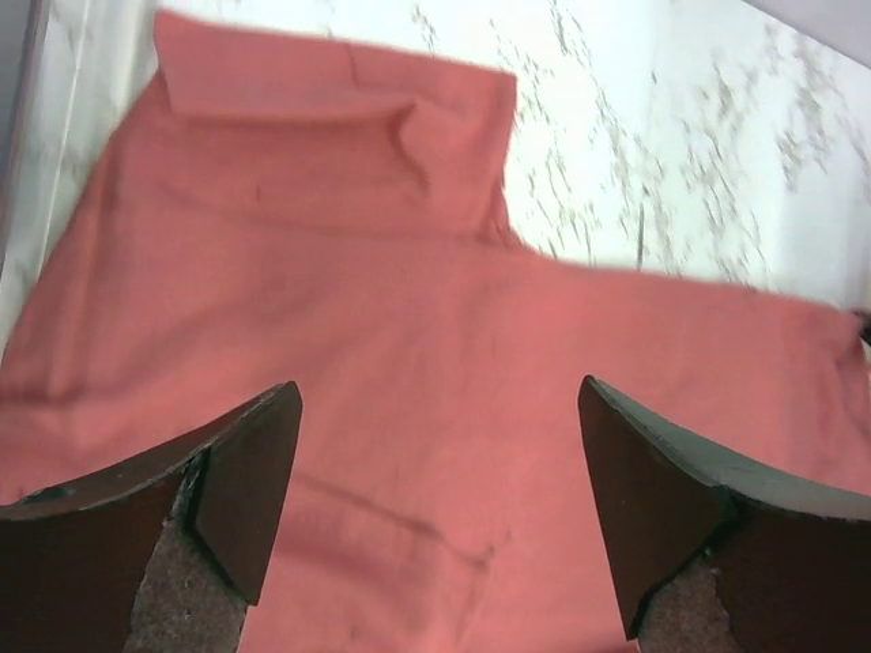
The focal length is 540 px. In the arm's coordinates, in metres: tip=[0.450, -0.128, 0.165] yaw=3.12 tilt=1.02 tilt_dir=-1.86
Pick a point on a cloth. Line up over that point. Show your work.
Cloth: pixel (291, 218)
Where the gripper would land: (331, 386)
Offset right in the image ≈ -0.023 m
Offset up in the image ≈ 0.088 m
Image right, in the arm's axes = (cos(yaw), sin(yaw)) = (cos(3.12), sin(3.12)) = (-1.000, 0.022)
Image up, in the arm's axes = (-sin(yaw), cos(yaw)) = (-0.022, -1.000)
Move = offset right × image right + offset up × image up = -0.023 × (-1.000, 0.022) + 0.088 × (-0.022, -1.000) = (0.021, -0.089) m
Goal = tip + move = (0.450, -0.128) + (0.021, -0.089) = (0.471, -0.217) m
Length of the move = √(0.021² + (-0.089)²) = 0.091 m
Already lined up (within 0.02 m)? 0.091 ≥ 0.02, so no
